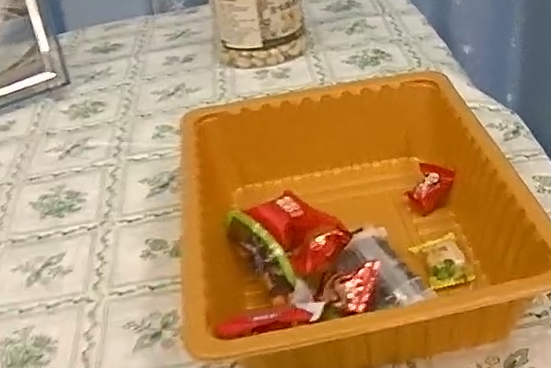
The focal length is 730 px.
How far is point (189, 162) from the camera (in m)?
0.506
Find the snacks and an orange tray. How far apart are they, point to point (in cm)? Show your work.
Snacks: pixel (325, 259), depth ≈ 47.2 cm
Orange tray: pixel (529, 220), depth ≈ 41.9 cm
Difference across the image ≈ 12.3 cm
Depth difference = 47.2 - 41.9 = 5.3 cm
Straight-line distance = √(difference across the image² + depth difference²) = √(12.3² + 5.3²) = 13.4 cm
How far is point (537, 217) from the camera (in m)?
0.416
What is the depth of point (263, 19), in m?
0.728
